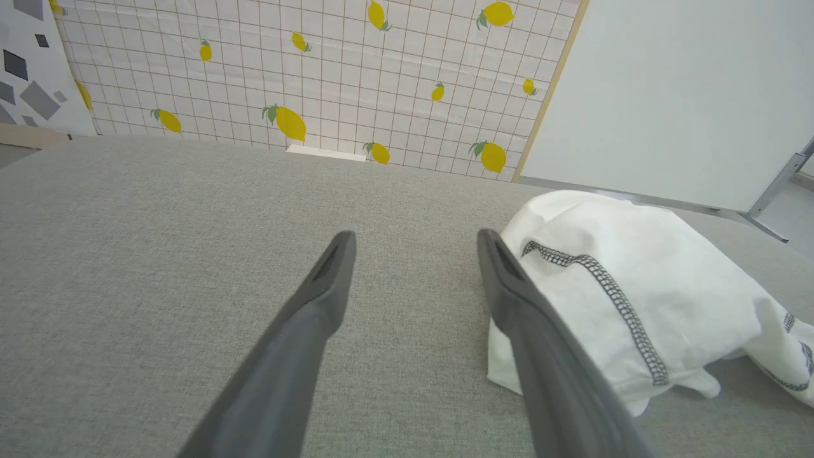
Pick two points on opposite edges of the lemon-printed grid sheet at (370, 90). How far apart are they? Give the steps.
True span ≈ 124.6 cm
Edges: (87, 90), (546, 90)
Apparent span = 546 - 87 = 459 px
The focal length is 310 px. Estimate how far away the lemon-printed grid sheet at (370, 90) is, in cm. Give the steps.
Depth = focal length * true span / apparent span = 310 * 124.6 / 459 = 84.2 cm
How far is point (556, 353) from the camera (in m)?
0.064
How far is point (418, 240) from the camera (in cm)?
27.7
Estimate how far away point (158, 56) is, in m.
0.768
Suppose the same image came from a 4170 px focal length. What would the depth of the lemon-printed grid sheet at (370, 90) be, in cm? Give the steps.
Depth = focal length * true span / apparent span = 4170 * 124.6 / 459 = 1132.0 cm
